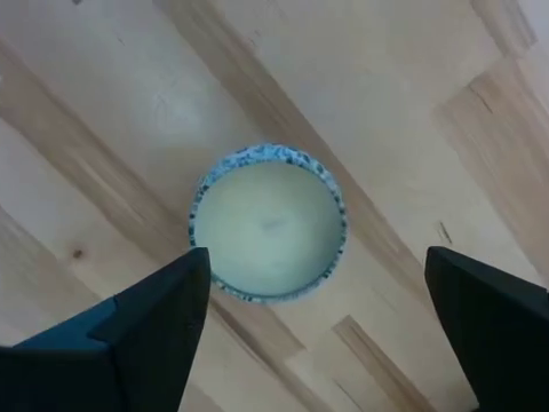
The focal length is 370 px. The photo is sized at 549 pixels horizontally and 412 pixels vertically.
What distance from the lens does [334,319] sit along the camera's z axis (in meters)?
0.184

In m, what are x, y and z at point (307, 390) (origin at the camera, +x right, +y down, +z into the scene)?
(0.017, 0.097, 0.194)

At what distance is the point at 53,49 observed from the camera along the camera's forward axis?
15.2 centimetres

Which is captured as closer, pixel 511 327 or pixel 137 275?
pixel 511 327

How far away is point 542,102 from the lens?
16.0cm

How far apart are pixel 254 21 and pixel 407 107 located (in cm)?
7.3

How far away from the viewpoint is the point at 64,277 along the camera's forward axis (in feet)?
0.577

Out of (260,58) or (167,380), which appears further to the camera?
(260,58)

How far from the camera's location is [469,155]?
6.49 inches

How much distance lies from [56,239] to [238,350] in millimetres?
99

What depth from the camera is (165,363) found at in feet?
0.253

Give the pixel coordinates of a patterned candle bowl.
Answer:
(269,223)

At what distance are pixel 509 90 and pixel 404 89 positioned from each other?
0.156 ft

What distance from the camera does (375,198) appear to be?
0.169 meters

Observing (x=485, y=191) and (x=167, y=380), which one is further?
(x=485, y=191)

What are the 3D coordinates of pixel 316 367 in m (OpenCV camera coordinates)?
(0.022, 0.083, 0.191)

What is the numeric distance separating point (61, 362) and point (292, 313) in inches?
5.63

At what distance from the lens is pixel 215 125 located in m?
0.161
